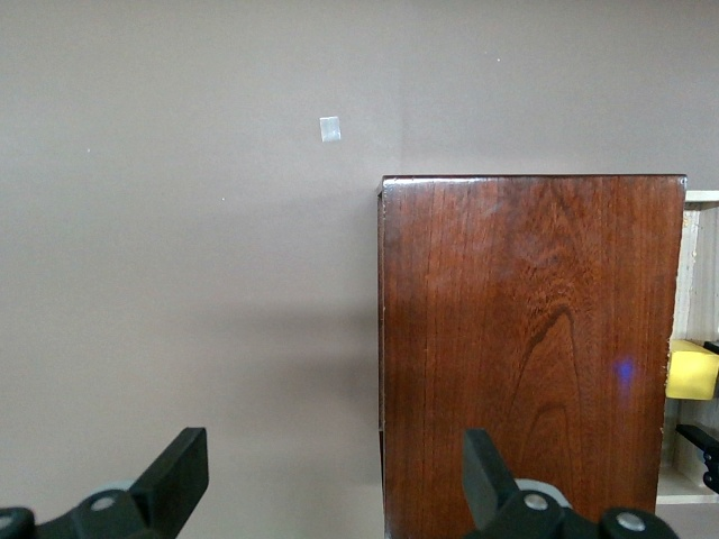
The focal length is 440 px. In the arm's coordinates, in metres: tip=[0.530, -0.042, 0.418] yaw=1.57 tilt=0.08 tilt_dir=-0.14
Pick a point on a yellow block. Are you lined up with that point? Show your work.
Yellow block: pixel (692, 364)
Where the gripper would land: (359, 267)
Gap right in the image ≈ 0.332 m
Gap up in the image ≈ -0.078 m
Image right, in the arm's axes = (cos(yaw), sin(yaw)) = (cos(1.57), sin(1.57)) = (0.001, 1.000)
Image up, in the arm's axes = (-sin(yaw), cos(yaw)) = (-1.000, 0.001)
Move = gap right · image right + gap up · image up = 0.332 · (0.001, 1.000) + (-0.078) · (-1.000, 0.001) = (0.078, 0.332) m
Target = tip + move = (0.530, -0.042) + (0.078, 0.332) = (0.608, 0.290) m
Length of the move = √(0.078² + 0.332²) = 0.341 m
Lined up (within 0.02 m)? 0.341 ≥ 0.02, so no
